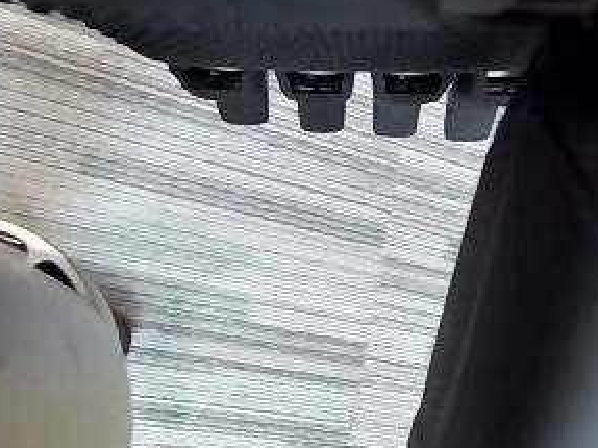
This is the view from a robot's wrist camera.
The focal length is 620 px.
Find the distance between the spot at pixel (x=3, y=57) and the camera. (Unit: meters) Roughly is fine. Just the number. 0.54
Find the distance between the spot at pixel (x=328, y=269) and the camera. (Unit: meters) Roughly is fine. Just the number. 0.61
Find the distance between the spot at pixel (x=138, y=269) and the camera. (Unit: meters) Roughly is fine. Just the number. 0.56
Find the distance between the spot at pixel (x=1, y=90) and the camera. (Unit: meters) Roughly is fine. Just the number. 0.54
